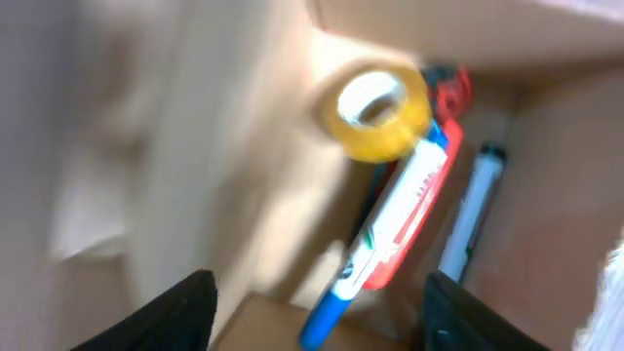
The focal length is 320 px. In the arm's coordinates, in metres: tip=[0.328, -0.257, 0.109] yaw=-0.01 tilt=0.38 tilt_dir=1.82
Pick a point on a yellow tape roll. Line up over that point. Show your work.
Yellow tape roll: pixel (375, 111)
Spot straight below the gripper: (330, 211)
Offset right in the picture: about 0.024 m
Offset up in the picture: about 0.062 m
Picture right, in the arm's axes = (cos(yaw), sin(yaw)) = (cos(-0.01), sin(-0.01)) = (1.000, -0.010)
Picture up, in the arm's axes = (-sin(yaw), cos(yaw)) = (0.010, 1.000)
Move = offset right * picture right + offset up * picture up = 0.024 * (1.000, -0.010) + 0.062 * (0.010, 1.000) = (0.025, 0.062) m
Goal = tip + move = (0.328, -0.257) + (0.025, 0.062) = (0.353, -0.195) m
Length of the move = sqrt(0.025^2 + 0.062^2) = 0.067 m
Lined up already (within 0.02 m)? 0.067 >= 0.02, so no
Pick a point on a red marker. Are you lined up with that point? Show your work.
Red marker: pixel (448, 161)
Spot straight below the gripper: (330, 211)
Offset right in the picture: about 0.063 m
Offset up in the picture: about 0.036 m
Picture right, in the arm's axes = (cos(yaw), sin(yaw)) = (cos(-0.01), sin(-0.01)) = (1.000, -0.010)
Picture up, in the arm's axes = (-sin(yaw), cos(yaw)) = (0.010, 1.000)
Move = offset right * picture right + offset up * picture up = 0.063 * (1.000, -0.010) + 0.036 * (0.010, 1.000) = (0.063, 0.035) m
Goal = tip + move = (0.328, -0.257) + (0.063, 0.035) = (0.391, -0.222) m
Length of the move = sqrt(0.063^2 + 0.035^2) = 0.072 m
Lined up (within 0.02 m)? 0.072 >= 0.02, so no
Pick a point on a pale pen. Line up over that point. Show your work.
Pale pen: pixel (468, 214)
Spot straight below the gripper: (330, 211)
Offset right in the picture: about 0.083 m
Offset up in the picture: about 0.003 m
Picture right, in the arm's axes = (cos(yaw), sin(yaw)) = (cos(-0.01), sin(-0.01)) = (1.000, -0.010)
Picture up, in the arm's axes = (-sin(yaw), cos(yaw)) = (0.010, 1.000)
Move = offset right * picture right + offset up * picture up = 0.083 * (1.000, -0.010) + 0.003 * (0.010, 1.000) = (0.083, 0.002) m
Goal = tip + move = (0.328, -0.257) + (0.083, 0.002) = (0.411, -0.255) m
Length of the move = sqrt(0.083^2 + 0.002^2) = 0.083 m
Lined up already (within 0.02 m)? 0.083 >= 0.02, so no
